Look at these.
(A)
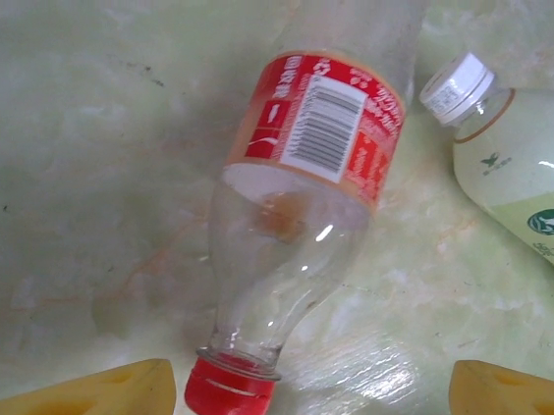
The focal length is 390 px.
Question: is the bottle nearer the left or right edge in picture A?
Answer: right

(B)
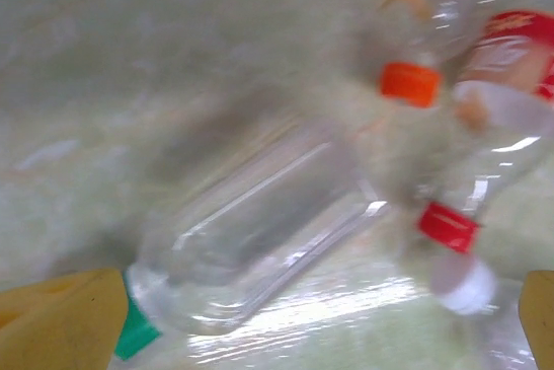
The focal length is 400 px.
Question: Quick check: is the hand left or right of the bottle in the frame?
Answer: left

